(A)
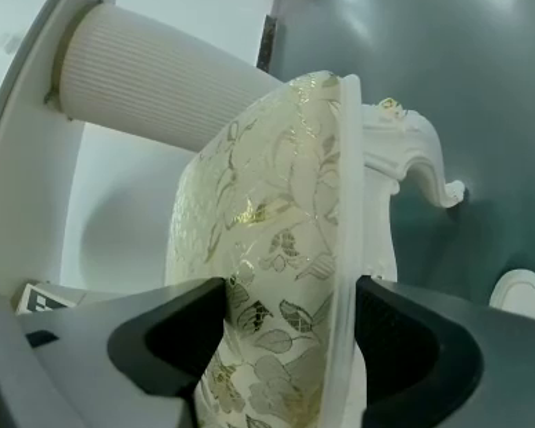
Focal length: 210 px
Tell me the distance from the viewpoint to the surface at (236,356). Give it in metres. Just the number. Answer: 0.119
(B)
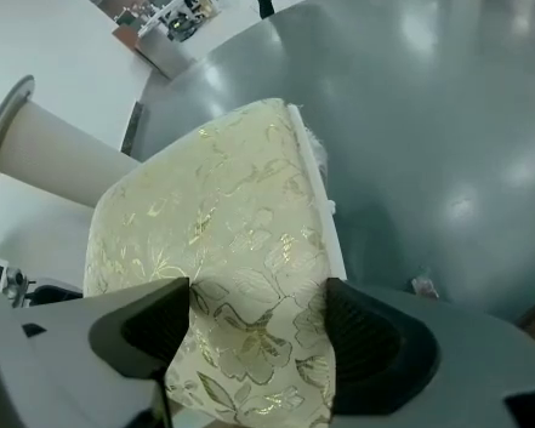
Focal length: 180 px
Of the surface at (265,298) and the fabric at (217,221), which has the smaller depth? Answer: surface at (265,298)
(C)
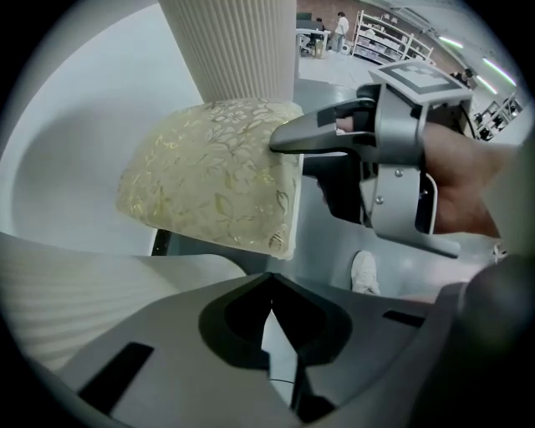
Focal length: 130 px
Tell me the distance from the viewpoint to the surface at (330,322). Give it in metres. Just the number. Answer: 0.045
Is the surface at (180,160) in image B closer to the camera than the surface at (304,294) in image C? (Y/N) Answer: N
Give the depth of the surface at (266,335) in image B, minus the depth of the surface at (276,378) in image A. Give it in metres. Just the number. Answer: -0.025
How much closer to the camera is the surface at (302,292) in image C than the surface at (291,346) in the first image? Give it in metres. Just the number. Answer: 0.031
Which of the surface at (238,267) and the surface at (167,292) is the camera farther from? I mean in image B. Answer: surface at (238,267)
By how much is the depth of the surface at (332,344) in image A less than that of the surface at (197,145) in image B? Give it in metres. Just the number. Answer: 0.022
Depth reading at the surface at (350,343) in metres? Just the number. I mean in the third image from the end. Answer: 0.099
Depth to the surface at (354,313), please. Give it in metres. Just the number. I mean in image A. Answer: 0.100
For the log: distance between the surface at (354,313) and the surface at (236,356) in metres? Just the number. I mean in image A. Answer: 0.075
